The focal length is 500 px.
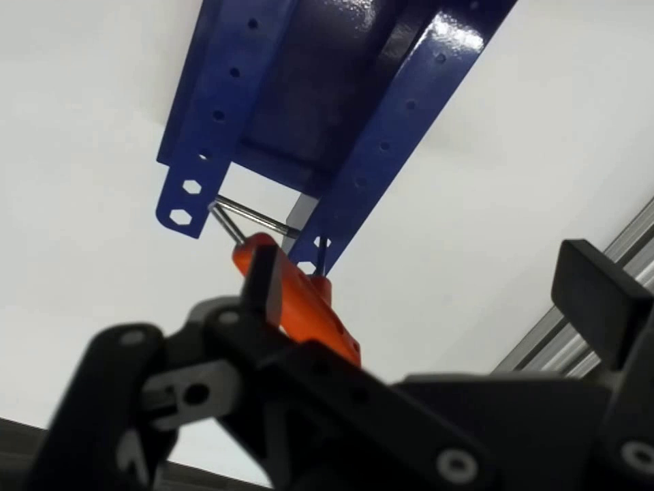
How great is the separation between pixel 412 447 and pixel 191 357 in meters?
0.062

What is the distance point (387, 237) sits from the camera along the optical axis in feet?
1.276

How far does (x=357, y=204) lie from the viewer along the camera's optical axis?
0.271 m

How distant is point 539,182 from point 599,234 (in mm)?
69

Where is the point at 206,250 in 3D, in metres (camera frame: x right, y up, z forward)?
(-0.095, -0.004, 0.396)

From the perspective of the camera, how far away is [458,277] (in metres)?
0.403

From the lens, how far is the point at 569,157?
32.9cm

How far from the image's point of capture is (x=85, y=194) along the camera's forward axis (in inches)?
14.48

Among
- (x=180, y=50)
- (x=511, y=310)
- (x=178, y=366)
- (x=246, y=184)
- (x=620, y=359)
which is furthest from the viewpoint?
(x=511, y=310)

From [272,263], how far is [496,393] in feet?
0.261

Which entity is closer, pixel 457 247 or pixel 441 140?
pixel 441 140

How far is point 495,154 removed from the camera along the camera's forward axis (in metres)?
0.334

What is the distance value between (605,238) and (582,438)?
340 mm

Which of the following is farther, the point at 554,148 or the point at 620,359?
the point at 554,148

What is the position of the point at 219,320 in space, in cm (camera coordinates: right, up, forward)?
(-2.5, -1.7, 11.5)

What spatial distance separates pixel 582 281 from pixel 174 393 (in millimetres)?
114

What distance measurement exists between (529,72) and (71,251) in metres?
0.358

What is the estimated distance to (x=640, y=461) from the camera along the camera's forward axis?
0.221 feet

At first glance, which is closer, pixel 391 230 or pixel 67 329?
pixel 391 230

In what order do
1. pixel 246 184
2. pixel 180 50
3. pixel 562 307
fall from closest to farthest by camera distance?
pixel 562 307 → pixel 180 50 → pixel 246 184

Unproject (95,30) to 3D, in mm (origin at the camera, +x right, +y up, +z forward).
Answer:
(-134, 125, 296)

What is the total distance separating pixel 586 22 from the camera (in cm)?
28.3

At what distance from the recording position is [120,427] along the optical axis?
0.082 meters
